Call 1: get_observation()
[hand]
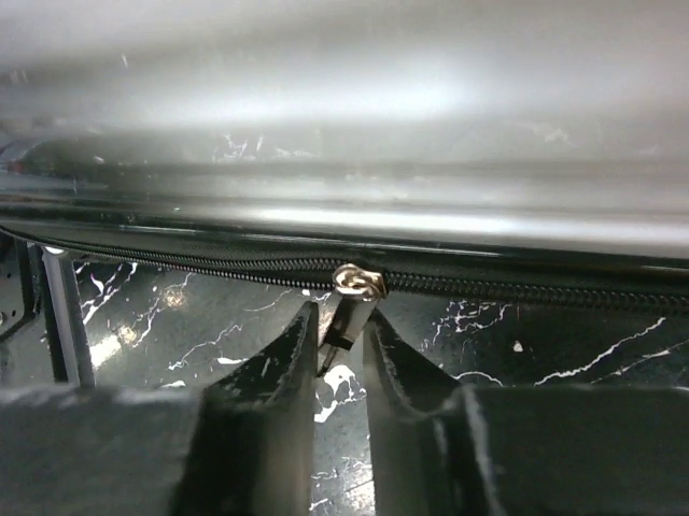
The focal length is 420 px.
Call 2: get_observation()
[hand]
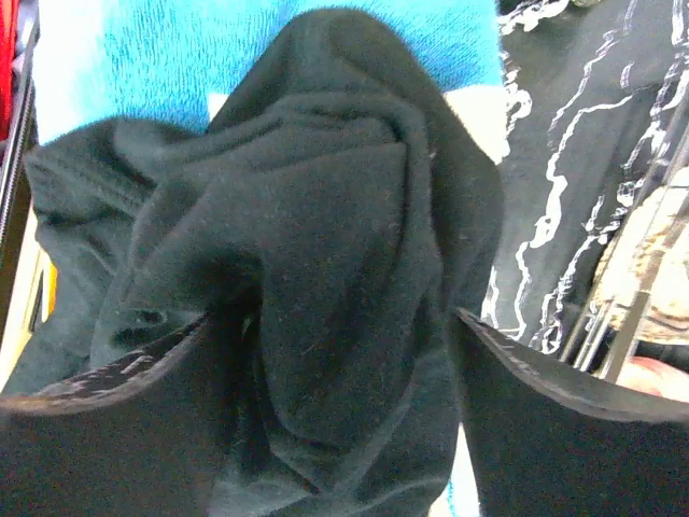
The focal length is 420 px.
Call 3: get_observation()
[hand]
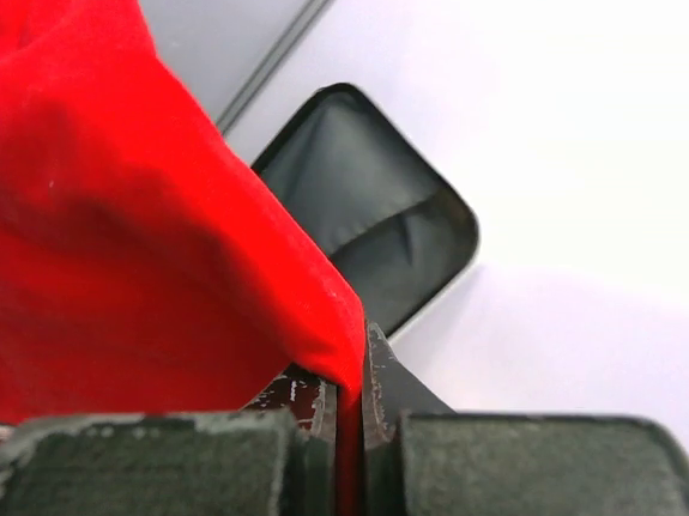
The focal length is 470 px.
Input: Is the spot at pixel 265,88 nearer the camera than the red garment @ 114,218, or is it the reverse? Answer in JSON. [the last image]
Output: {"value": "red garment @ 114,218"}
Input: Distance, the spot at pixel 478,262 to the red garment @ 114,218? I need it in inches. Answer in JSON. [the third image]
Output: {"value_in": 27.6}
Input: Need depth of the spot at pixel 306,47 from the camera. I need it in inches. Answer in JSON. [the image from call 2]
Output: {"value_in": 5.7}
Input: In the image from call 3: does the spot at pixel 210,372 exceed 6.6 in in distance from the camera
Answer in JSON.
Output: {"value": false}
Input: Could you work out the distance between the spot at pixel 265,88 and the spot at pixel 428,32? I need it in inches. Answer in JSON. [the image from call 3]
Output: {"value_in": 15.2}
